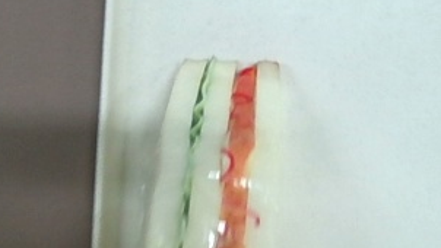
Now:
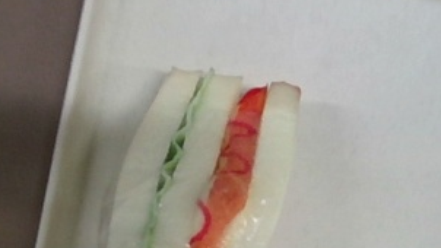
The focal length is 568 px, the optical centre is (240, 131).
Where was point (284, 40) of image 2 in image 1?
[266, 6]
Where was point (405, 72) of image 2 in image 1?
[366, 18]
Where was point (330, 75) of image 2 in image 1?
[307, 28]
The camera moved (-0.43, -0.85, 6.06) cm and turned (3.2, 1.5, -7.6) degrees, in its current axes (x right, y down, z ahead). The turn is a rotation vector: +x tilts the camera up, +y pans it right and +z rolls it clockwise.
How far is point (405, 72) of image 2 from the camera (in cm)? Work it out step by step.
Same point in image 1: (366, 18)
Lens distortion: small
With the camera's turn undone = (366, 18) rotated by (-3.2, -1.5, 7.6) degrees = (361, 67)
Parallax in x = 361 − 405 = -44 px
Pixels from centre = 361 − 240 = 121 px
Depth = (focal length × move right − pixels from centre × move ahead) / parallax = (568 × (-0.43) − 121 × 6.06) / (-44) = (-244.24 − 733.26) / (-44) = -977.5 / (-44) = 22.2 cm
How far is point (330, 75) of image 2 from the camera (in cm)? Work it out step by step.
Same point in image 1: (307, 28)
Lens distortion: small
With the camera's turn undone = (307, 28) rotated by (-3.2, -1.5, 7.6) degrees = (302, 69)
Parallax in x = 302 − 330 = -28 px
Pixels from centre = 302 − 240 = 62 px
Depth = (focal length × move right − pixels from centre × move ahead) / parallax = (568 × (-0.43) − 62 × 6.06) / (-28) = (-244.24 − 375.72) / (-28) = -619.96 / (-28) = 22.1 cm
